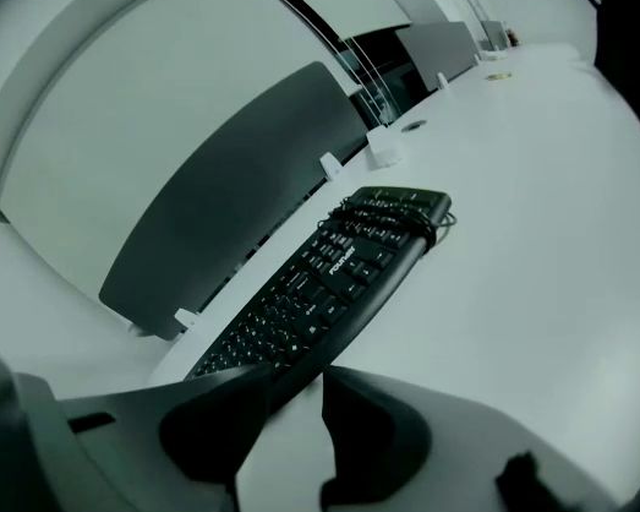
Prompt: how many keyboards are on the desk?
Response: There is one keyboard.

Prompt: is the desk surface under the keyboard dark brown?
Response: No, the desk is white.

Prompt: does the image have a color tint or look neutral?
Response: It has a cool greenish tint.

Prompt: Now find how far the dark grey partition panel at <233, 196> is from the spot at pixel <450, 255>. Round it.
Response: 0.36m.

